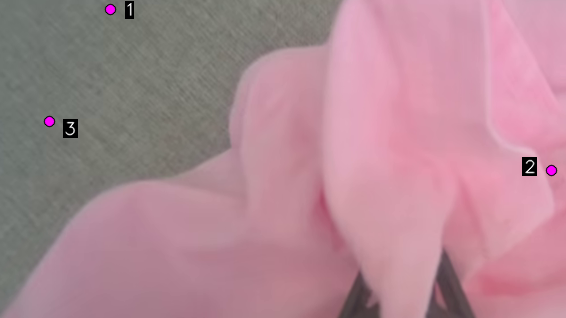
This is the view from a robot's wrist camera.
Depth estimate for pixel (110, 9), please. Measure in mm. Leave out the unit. 159
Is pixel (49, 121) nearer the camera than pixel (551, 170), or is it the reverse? pixel (551, 170)
